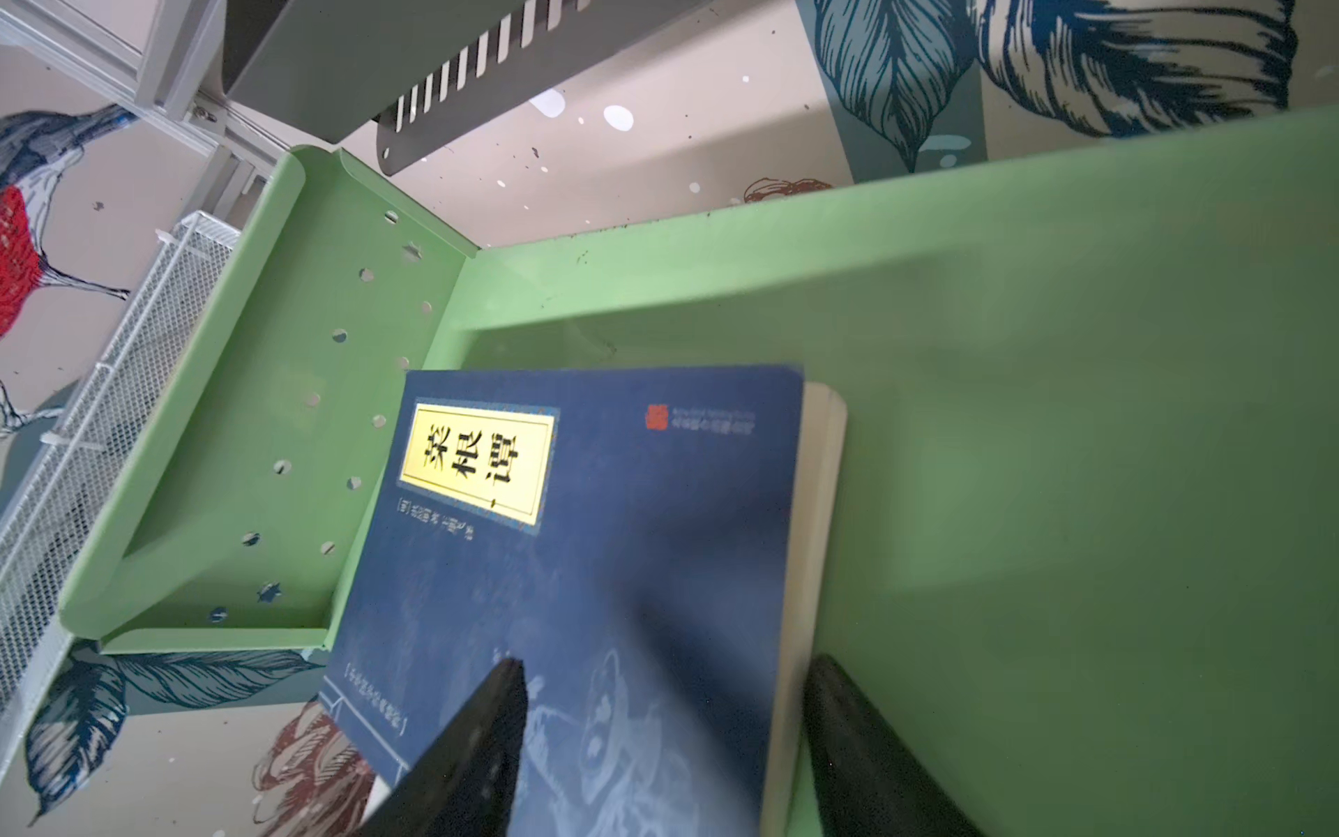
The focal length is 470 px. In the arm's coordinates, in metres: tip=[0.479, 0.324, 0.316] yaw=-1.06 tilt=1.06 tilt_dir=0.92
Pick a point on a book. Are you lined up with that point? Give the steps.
Book: pixel (602, 515)
Where the gripper would land if it went straight down: (670, 679)
Gap right in the image ≈ -0.019 m
Gap up in the image ≈ 0.034 m
Image right, in the arm's axes = (cos(yaw), sin(yaw)) = (cos(-1.06), sin(-1.06)) = (0.489, -0.872)
Image up, in the arm's axes = (-sin(yaw), cos(yaw)) = (0.872, 0.489)
Move = gap right × image right + gap up × image up = -0.019 × (0.489, -0.872) + 0.034 × (0.872, 0.489) = (0.020, 0.033) m
Target = tip + move = (0.479, 0.324) + (0.020, 0.033) = (0.499, 0.357) m
Length of the move = √(0.020² + 0.033²) = 0.039 m
Lined up (within 0.02 m)? 0.039 ≥ 0.02, so no
